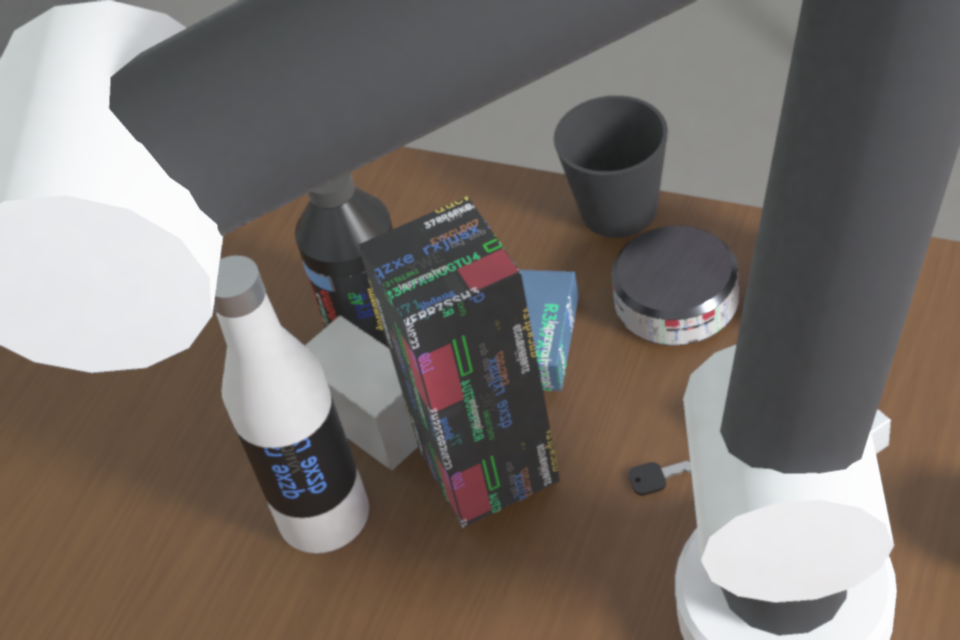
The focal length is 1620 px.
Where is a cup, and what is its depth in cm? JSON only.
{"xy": [610, 148], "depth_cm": 117.6}
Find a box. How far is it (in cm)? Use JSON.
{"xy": [365, 391], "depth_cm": 103.0}
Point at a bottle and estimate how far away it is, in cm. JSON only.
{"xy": [286, 418], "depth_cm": 92.3}
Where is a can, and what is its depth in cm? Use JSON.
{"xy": [675, 285], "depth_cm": 108.1}
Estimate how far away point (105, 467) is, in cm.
109.6
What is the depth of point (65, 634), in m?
1.01
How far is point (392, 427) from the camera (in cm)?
103.6
